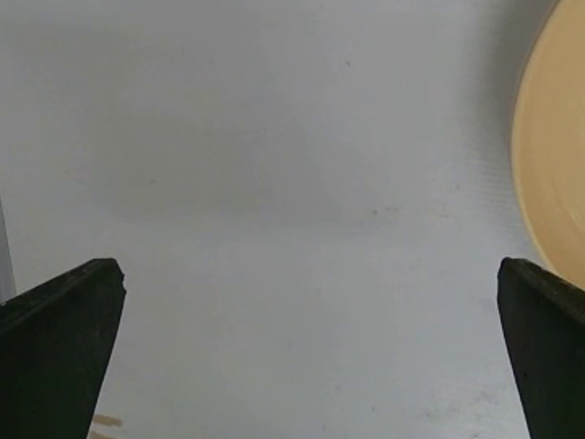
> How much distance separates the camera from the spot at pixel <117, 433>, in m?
It's 0.420 m away.
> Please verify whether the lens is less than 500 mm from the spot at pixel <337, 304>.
Yes.
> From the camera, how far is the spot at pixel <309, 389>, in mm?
360 mm, roughly.
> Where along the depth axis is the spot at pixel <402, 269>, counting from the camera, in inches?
Looks like 12.1 in.
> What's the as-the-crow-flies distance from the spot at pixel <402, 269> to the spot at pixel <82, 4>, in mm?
They're about 190 mm apart.
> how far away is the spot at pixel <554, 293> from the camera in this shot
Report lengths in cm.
I'd say 11.3 cm.
